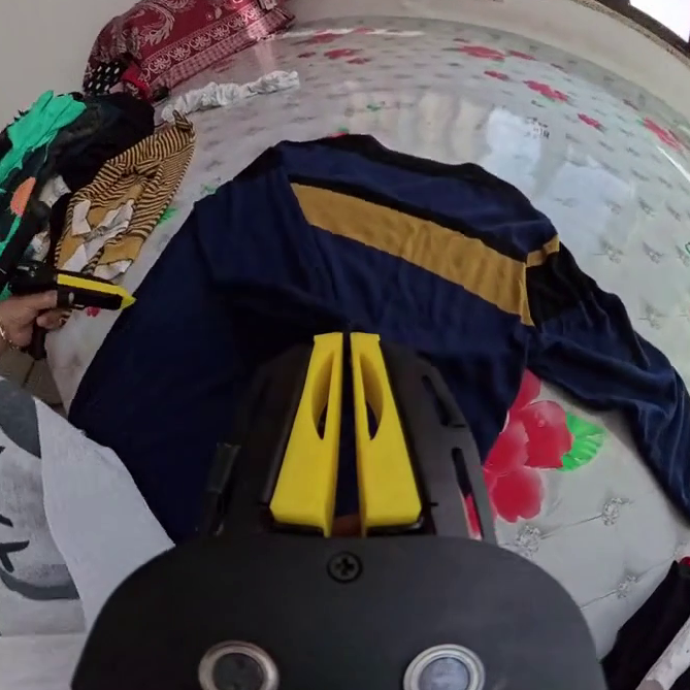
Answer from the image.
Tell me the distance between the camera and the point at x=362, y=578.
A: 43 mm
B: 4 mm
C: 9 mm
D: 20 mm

A

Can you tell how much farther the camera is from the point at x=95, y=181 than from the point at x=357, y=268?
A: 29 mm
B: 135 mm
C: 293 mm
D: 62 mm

B

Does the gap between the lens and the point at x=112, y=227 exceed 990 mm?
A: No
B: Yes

A

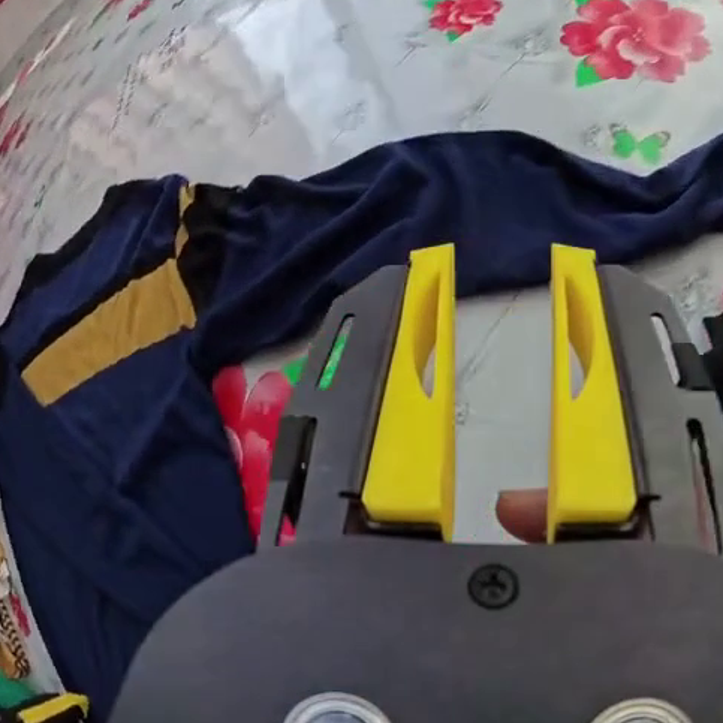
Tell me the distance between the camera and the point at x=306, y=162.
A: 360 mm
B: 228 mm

A

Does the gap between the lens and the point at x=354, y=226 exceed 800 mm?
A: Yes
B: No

B

